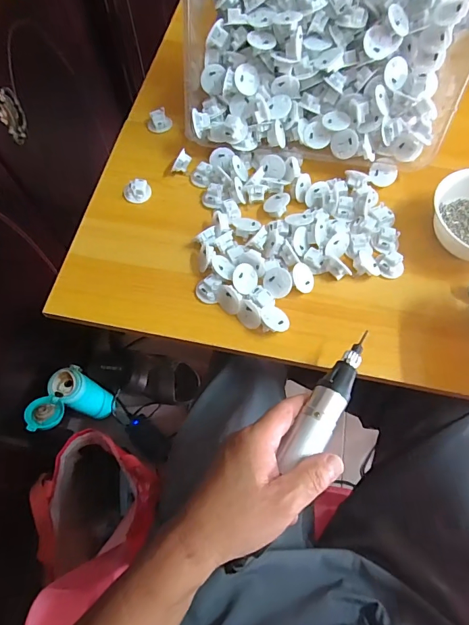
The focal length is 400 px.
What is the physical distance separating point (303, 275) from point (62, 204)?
427mm

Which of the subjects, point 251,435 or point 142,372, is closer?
point 251,435

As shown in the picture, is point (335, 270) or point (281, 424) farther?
point (335, 270)

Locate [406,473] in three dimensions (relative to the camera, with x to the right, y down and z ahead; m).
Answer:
(0.188, 0.176, 0.438)

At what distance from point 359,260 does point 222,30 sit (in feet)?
0.972

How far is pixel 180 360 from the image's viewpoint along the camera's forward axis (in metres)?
0.895

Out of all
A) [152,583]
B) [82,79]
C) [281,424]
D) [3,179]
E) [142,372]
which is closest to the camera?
[152,583]

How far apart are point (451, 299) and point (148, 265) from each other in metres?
0.343

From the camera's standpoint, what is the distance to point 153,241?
0.476m

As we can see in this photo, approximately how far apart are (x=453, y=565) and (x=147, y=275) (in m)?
0.435

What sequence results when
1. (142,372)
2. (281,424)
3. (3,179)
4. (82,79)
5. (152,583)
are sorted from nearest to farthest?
(152,583)
(281,424)
(3,179)
(82,79)
(142,372)

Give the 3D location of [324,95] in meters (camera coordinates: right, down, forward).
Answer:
(0.107, -0.258, 0.475)

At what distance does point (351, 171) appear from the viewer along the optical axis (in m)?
0.481

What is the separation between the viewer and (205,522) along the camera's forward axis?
27.2 centimetres

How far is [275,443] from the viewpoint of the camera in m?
0.316

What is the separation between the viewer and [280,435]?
0.324 meters

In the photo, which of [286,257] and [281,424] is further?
[286,257]

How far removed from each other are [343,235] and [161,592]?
37.1cm

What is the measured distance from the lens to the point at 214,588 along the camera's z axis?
39.6cm

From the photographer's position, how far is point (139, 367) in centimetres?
85.0

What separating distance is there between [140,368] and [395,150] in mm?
625

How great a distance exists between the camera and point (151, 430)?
852mm

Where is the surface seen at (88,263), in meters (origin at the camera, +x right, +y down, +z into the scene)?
(-0.169, -0.056, 0.462)
